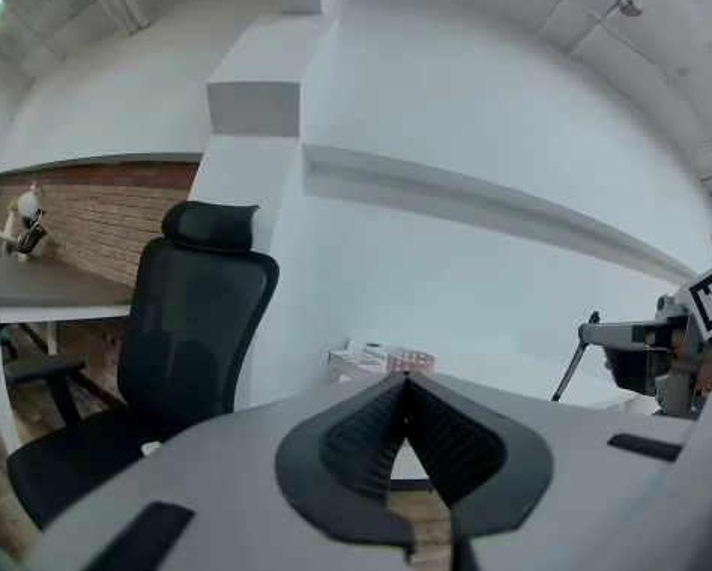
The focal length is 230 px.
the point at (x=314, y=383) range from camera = 94.3 centimeters.
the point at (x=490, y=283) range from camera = 92.8 centimeters.
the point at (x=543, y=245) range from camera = 92.0 centimeters.
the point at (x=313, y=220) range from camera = 95.7 centimeters.
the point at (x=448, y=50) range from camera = 79.6 centimeters.
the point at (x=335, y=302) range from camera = 94.7 centimeters.
